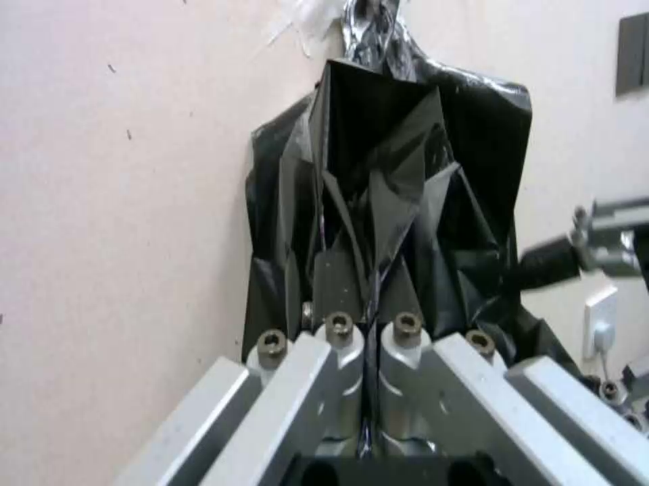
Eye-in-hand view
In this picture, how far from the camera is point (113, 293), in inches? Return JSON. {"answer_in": 11.6}
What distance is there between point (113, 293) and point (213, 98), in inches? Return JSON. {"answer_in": 6.3}
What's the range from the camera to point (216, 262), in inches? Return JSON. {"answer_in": 12.8}
